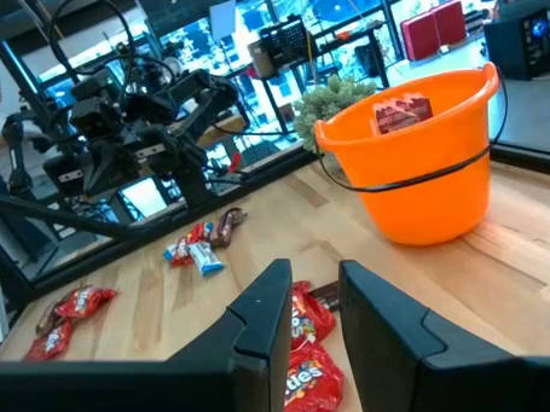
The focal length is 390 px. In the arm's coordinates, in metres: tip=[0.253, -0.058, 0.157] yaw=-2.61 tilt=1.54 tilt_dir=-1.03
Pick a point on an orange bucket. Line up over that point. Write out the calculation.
Orange bucket: pixel (421, 157)
Spot straight below the gripper: below the picture
Gap right in the picture ≈ 0.082 m
Gap up in the picture ≈ 0.217 m
Picture right, in the arm's axes = (cos(yaw), sin(yaw)) = (cos(-2.61), sin(-2.61)) = (-0.862, -0.507)
Picture up, in the arm's axes = (-sin(yaw), cos(yaw)) = (0.507, -0.862)
Move = gap right * picture right + gap up * picture up = 0.082 * (-0.862, -0.507) + 0.217 * (0.507, -0.862) = (0.039, -0.229) m
New position = tip + move = (0.253, -0.058) + (0.039, -0.229) = (0.292, -0.287) m
Distance to move = sqrt(0.039^2 + (-0.229)^2) = 0.232 m
Lined up before moving (within 0.02 m)? 0.232 >= 0.02, so no
